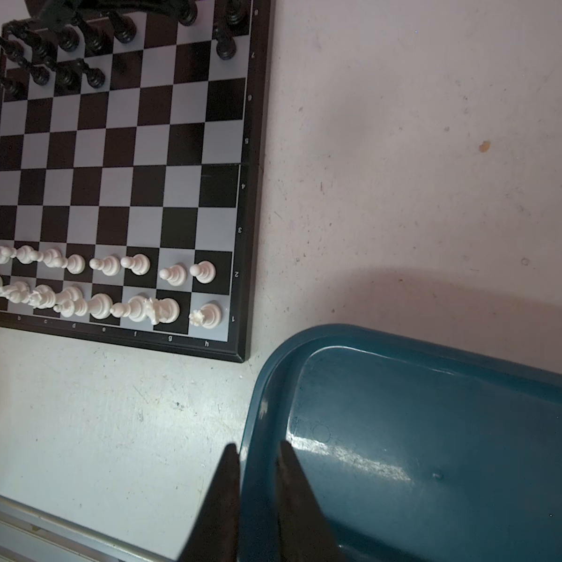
<question>Fill the blank with left or right so the sentence is incorrect for the camera view: 'The gripper is not to the ___ of the black pawn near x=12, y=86.'
[A] left [B] right</question>
<answer>B</answer>
<question>Which way should the gripper drift, right or left, to steer clear of the board near x=125, y=168?
[A] right [B] left</question>
<answer>A</answer>
<question>Going to the black pawn and then back again, does the gripper move rightward first, in the camera's view?
[A] yes [B] no</question>
<answer>B</answer>
<question>Would a gripper starting at the left edge of the image have less or more risk of hitting the board near x=125, y=168 than one at the right edge?
[A] less [B] more</question>
<answer>B</answer>
